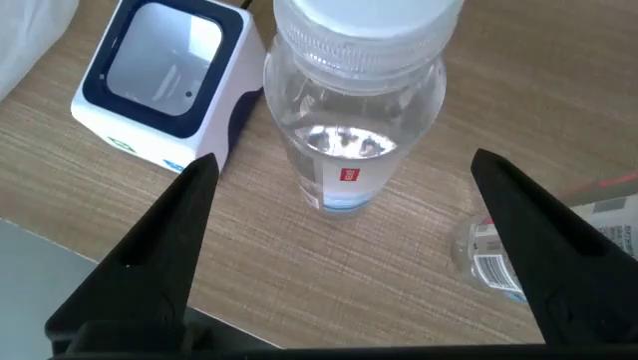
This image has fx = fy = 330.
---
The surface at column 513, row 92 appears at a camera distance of 26.6 cm.
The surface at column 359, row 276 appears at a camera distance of 23.7 cm.
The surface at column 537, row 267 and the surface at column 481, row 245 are 12.7 cm apart.
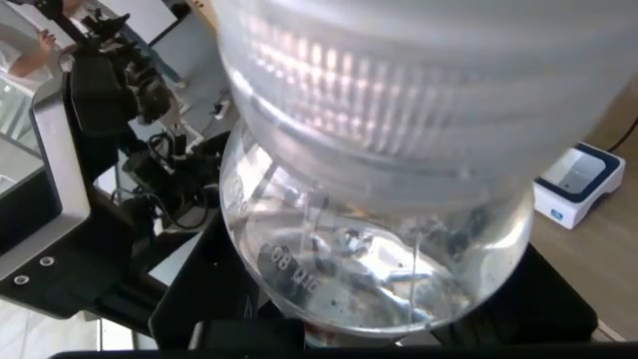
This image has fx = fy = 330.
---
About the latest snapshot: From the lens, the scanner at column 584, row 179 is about 48.1 cm away.
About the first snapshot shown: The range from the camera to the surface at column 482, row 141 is 25.7 cm.
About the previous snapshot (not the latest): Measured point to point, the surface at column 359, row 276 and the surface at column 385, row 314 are 3.1 cm apart.
